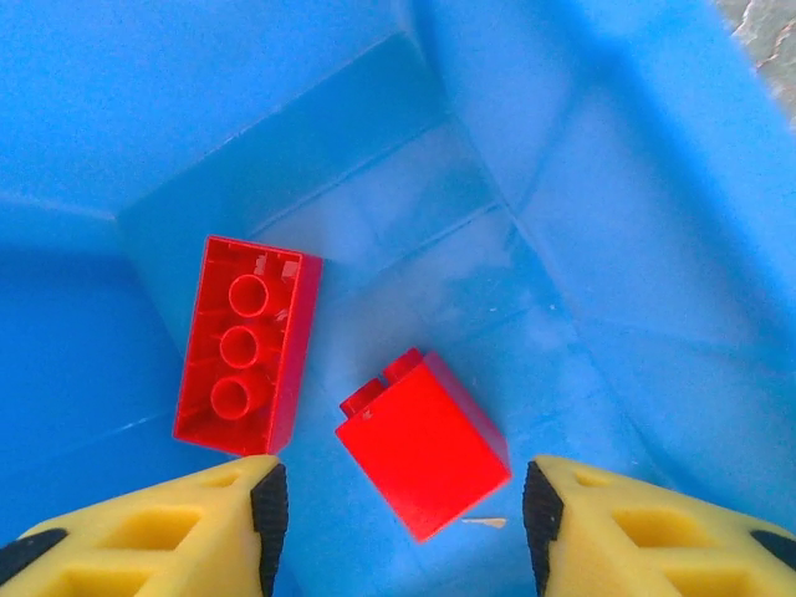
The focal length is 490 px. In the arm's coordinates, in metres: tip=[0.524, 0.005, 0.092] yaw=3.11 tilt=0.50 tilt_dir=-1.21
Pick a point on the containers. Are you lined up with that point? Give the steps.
Containers: pixel (597, 249)
Where the gripper would land: (433, 424)
Offset right in the picture ≈ 0.037 m
Offset up in the picture ≈ 0.044 m
Picture right, in the arm's axes = (cos(yaw), sin(yaw)) = (cos(3.11), sin(3.11)) = (-1.000, 0.032)
Picture up, in the arm's axes = (-sin(yaw), cos(yaw)) = (-0.032, -1.000)
Move = offset right × picture right + offset up × picture up = 0.037 × (-1.000, 0.032) + 0.044 × (-0.032, -1.000) = (-0.038, -0.043) m
Target = tip + move = (0.524, 0.005) + (-0.038, -0.043) = (0.486, -0.038) m
Distance to move = √((-0.038)² + (-0.043)²) = 0.057 m
Lined up (within 0.02 m)? 0.057 ≥ 0.02, so no
